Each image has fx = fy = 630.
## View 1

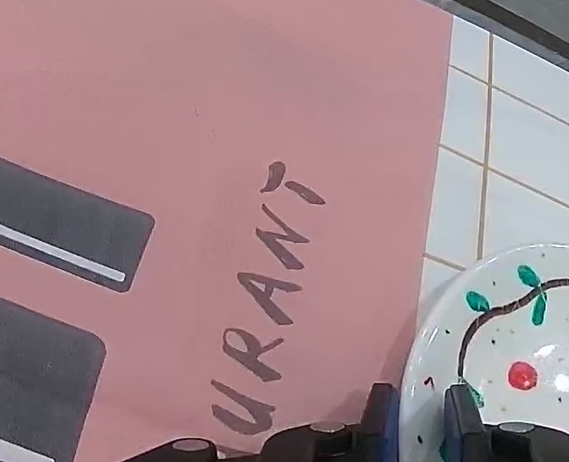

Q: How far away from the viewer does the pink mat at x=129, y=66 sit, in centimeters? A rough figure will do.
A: 21 centimeters
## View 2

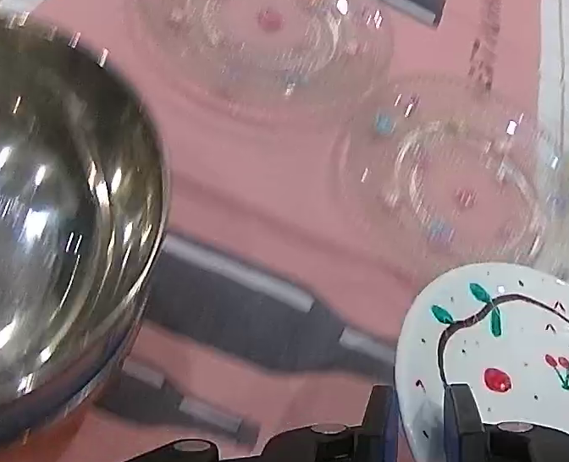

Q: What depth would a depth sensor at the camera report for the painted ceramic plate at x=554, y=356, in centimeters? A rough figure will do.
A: 18 centimeters
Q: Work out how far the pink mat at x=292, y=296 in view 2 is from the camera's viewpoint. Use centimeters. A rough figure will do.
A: 26 centimeters
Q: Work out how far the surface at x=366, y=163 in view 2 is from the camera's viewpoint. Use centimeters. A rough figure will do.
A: 31 centimeters
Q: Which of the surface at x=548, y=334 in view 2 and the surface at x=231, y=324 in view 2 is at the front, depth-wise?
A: The surface at x=548, y=334 in view 2
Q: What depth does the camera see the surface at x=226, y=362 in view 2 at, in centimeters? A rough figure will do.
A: 24 centimeters
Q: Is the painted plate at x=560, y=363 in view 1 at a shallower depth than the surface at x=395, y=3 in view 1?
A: Yes
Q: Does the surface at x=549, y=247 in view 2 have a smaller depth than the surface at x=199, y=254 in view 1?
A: No
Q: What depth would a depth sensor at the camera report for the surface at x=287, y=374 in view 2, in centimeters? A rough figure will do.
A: 24 centimeters
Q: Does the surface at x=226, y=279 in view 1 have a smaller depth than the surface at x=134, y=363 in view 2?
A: Yes
